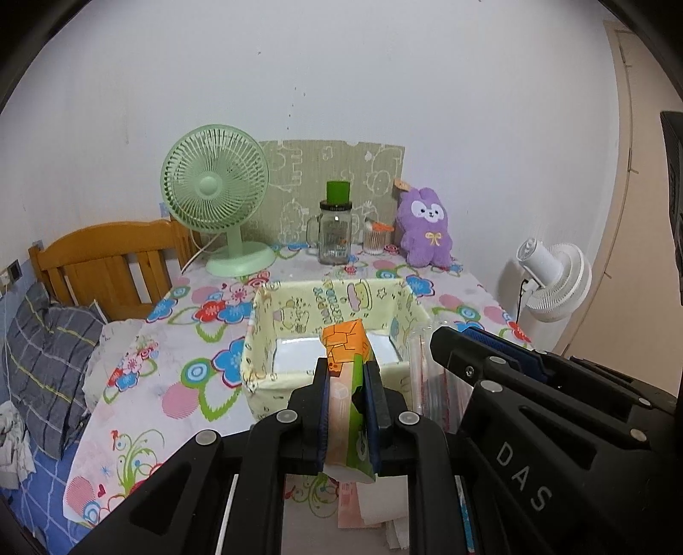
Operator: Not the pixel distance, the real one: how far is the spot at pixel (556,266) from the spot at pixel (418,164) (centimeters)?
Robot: 53.8cm.
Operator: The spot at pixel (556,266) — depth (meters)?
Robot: 0.628m.
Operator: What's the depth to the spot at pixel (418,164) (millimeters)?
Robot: 628mm.
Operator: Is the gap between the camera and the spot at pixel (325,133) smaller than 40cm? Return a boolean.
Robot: False
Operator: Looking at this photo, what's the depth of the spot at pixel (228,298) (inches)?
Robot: 18.5in.
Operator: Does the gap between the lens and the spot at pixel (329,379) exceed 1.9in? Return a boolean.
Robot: True
